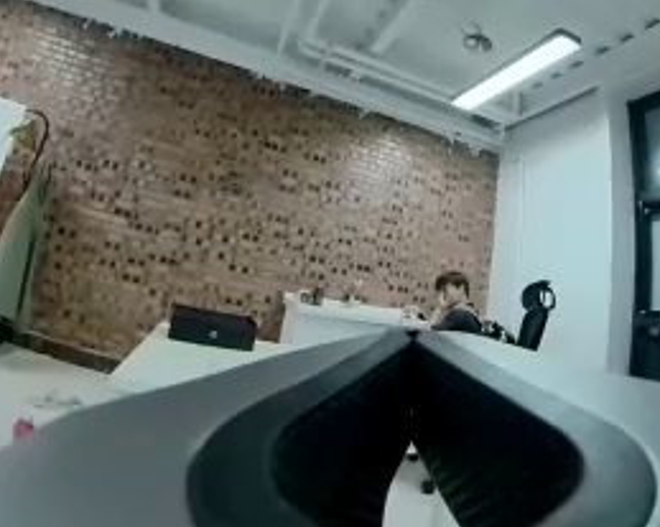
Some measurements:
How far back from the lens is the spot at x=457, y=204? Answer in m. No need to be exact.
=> Roughly 3.3 m from the viewpoint.
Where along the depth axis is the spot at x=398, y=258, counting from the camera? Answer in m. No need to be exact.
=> Close to 3.2 m.
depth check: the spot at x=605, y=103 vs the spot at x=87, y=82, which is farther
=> My answer is the spot at x=87, y=82.
